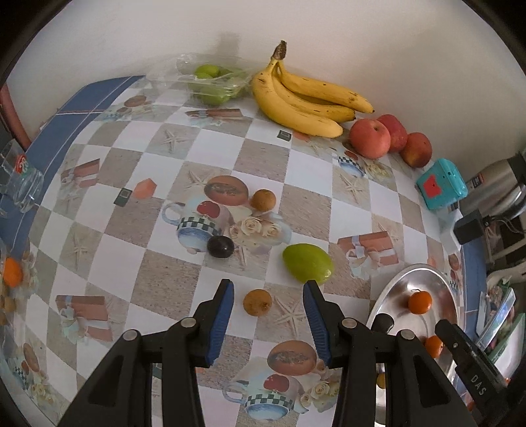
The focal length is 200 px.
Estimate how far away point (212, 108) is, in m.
0.288
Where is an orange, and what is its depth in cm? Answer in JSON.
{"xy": [420, 301], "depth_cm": 19.7}
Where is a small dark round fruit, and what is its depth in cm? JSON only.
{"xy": [220, 246], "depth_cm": 18.7}
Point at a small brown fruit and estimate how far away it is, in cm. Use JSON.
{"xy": [258, 300], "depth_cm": 17.3}
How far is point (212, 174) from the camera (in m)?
0.237
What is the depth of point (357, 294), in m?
0.216
